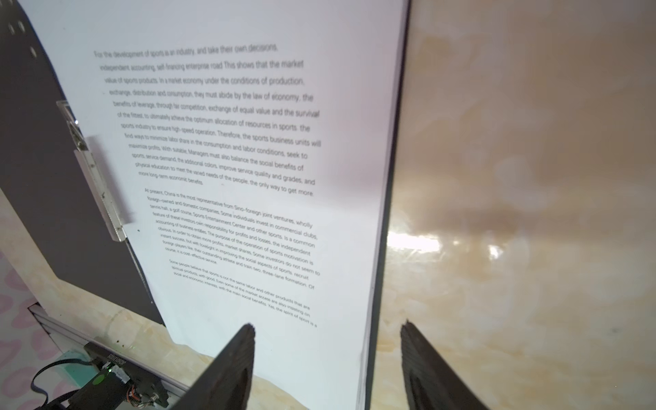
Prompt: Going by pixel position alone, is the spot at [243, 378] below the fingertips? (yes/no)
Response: Yes.

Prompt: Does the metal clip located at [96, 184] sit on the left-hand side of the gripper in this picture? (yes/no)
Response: Yes.

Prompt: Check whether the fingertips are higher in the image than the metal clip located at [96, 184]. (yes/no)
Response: No.

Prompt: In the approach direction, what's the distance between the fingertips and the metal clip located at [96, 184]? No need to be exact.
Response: 4 in.

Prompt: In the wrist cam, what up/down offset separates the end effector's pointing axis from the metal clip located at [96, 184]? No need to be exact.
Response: Up 1 in.

